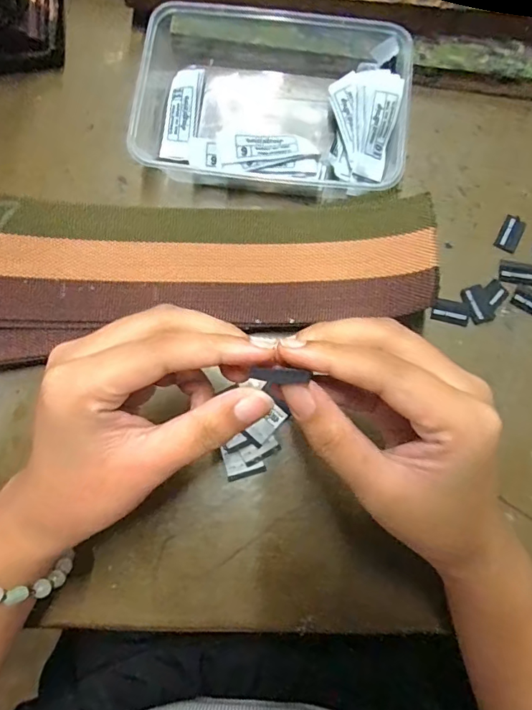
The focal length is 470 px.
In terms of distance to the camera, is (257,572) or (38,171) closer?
(257,572)

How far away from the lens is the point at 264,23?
12.47 inches

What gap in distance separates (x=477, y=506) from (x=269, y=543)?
13.5 cm

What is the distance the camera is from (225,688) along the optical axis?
35.9 centimetres

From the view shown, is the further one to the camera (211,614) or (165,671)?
(165,671)

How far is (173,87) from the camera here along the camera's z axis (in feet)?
1.080

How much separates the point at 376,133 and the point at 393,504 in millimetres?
230

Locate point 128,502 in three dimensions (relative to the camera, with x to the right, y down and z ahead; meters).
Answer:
(-0.055, 0.060, 0.191)

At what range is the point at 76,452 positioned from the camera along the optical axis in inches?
7.12

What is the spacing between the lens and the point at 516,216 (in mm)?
320

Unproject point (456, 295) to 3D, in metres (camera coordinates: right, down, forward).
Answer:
(0.124, -0.039, 0.309)

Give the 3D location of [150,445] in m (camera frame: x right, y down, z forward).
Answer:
(-0.045, 0.035, 0.184)

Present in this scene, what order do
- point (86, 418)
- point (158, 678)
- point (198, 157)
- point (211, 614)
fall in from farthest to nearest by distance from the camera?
point (158, 678), point (198, 157), point (211, 614), point (86, 418)

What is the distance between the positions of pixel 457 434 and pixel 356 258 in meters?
0.145

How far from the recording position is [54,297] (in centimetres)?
28.9

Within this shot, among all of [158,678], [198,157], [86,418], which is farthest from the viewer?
[158,678]

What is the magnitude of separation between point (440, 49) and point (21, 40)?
28.3cm

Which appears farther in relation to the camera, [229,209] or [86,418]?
[229,209]

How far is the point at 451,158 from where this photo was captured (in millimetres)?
327

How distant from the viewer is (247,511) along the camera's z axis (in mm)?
286

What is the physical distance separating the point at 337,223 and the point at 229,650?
33.0cm

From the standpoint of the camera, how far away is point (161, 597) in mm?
277

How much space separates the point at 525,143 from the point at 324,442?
28.3 cm
